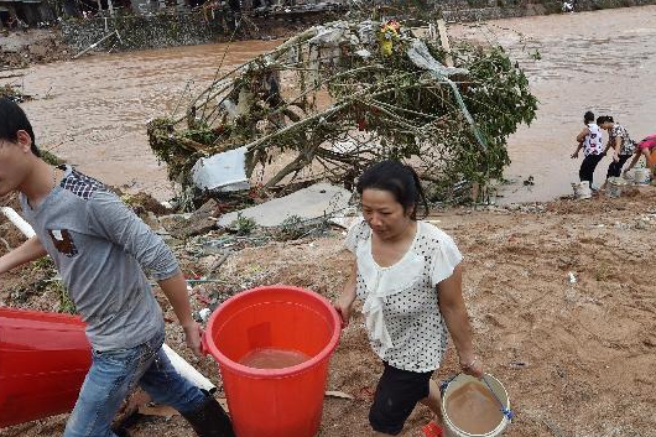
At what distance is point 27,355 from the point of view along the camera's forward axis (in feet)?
6.60

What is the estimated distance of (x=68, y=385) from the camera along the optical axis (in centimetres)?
222

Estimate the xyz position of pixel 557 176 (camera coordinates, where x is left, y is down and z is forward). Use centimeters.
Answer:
(-404, -73, 816)

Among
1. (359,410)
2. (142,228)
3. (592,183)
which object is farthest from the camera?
(592,183)

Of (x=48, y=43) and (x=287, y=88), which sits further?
(x=48, y=43)

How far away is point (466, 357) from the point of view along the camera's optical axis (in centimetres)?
205

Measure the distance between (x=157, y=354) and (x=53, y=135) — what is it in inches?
483

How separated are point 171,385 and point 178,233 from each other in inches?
134

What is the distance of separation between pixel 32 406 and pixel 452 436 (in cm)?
195

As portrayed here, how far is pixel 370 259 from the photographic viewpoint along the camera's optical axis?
2.00m

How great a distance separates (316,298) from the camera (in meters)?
2.35

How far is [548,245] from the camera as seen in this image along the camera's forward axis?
4700 mm

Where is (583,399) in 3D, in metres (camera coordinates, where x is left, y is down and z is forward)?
(-1.56, 1.10, 2.83)

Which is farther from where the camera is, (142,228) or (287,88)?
(287,88)

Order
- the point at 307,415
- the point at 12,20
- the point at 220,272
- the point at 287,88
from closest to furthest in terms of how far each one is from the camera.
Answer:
the point at 307,415 < the point at 220,272 < the point at 287,88 < the point at 12,20

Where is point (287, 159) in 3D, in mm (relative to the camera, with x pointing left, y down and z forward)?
(707, -1066, 8570)

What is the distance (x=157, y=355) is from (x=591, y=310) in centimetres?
317

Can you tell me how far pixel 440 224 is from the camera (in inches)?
217

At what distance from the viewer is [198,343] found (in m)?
2.06

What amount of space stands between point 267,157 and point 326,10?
1170 inches

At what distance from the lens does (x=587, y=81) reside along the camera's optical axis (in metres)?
15.3

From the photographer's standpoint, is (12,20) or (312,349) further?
(12,20)

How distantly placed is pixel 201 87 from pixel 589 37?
21533 millimetres
